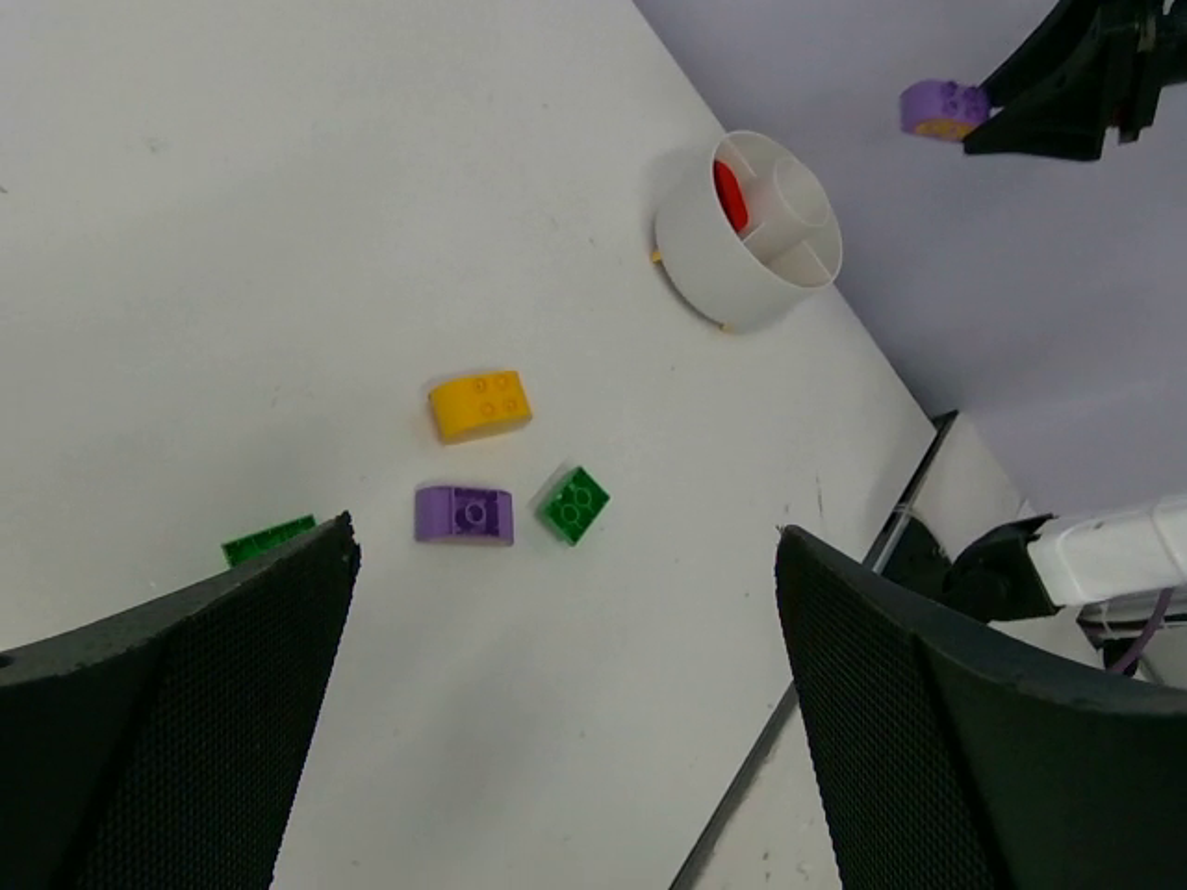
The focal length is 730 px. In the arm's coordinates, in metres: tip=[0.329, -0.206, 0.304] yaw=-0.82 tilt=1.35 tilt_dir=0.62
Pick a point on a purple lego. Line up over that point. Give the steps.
Purple lego: pixel (451, 514)
Going straight down, the gripper lands at: (290, 681)
Error right in the image ~ 0.069 m
Error up in the image ~ 0.099 m
Image right, in the arm's axes = (cos(yaw), sin(yaw)) = (cos(-0.82), sin(-0.82)) = (0.682, -0.731)
Image up, in the arm's axes = (-sin(yaw), cos(yaw)) = (0.731, 0.682)
Move = error right * image right + error up * image up = 0.069 * (0.682, -0.731) + 0.099 * (0.731, 0.682) = (0.119, 0.017) m
New position = tip + move = (0.329, -0.206) + (0.119, 0.017) = (0.448, -0.189) m
Length of the move = sqrt(0.119**2 + 0.017**2) = 0.120 m
Lined up before moving (within 0.02 m)? 0.120 >= 0.02, so no
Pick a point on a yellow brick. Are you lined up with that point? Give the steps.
Yellow brick: pixel (475, 406)
Going straight down, the gripper lands at: (290, 681)
Error right in the image ~ 0.071 m
Error up in the image ~ 0.164 m
Image right, in the arm's axes = (cos(yaw), sin(yaw)) = (cos(-0.82), sin(-0.82)) = (0.682, -0.731)
Image up, in the arm's axes = (-sin(yaw), cos(yaw)) = (0.731, 0.682)
Move = error right * image right + error up * image up = 0.071 * (0.682, -0.731) + 0.164 * (0.731, 0.682) = (0.168, 0.060) m
New position = tip + move = (0.329, -0.206) + (0.168, 0.060) = (0.497, -0.146) m
Length of the move = sqrt(0.168**2 + 0.060**2) = 0.178 m
Lined up (within 0.02 m)? 0.178 >= 0.02, so no
